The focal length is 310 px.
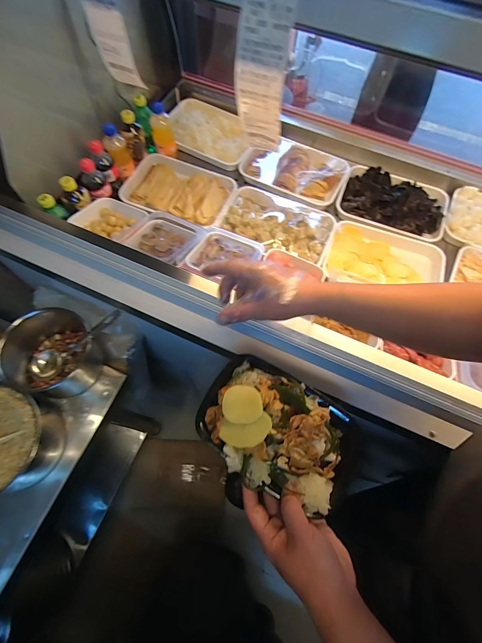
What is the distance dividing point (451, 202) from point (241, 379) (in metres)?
0.91

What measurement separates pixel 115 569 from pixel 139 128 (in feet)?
4.64

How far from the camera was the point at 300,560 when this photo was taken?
13.30 inches

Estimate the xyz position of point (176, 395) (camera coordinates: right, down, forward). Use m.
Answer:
(-0.261, 0.299, 1.259)

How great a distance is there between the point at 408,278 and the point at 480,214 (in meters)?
0.31

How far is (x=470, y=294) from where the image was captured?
0.38 metres

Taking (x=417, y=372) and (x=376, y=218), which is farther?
(x=376, y=218)

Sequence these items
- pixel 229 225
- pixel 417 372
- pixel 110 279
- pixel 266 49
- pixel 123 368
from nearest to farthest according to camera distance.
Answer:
pixel 266 49 → pixel 417 372 → pixel 110 279 → pixel 123 368 → pixel 229 225

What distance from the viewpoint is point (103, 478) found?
124.4 centimetres

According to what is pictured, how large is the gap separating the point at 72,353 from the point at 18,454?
211 millimetres

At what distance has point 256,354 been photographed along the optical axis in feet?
1.77

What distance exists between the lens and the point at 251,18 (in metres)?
0.32

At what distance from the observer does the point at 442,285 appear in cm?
40.3

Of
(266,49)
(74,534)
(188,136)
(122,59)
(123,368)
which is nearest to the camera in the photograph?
(266,49)

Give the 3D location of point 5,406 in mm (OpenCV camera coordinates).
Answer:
(-391, 141, 516)

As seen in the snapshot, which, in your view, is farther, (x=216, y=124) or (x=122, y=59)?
(x=216, y=124)

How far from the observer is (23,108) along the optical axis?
948mm

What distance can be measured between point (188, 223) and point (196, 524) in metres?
1.07

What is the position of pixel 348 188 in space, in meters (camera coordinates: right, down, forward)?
(0.319, -0.395, 0.921)

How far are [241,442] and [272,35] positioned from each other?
44.7 centimetres

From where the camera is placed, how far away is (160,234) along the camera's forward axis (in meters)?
0.79

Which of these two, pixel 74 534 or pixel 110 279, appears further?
pixel 74 534

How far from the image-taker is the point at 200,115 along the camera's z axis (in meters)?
1.03
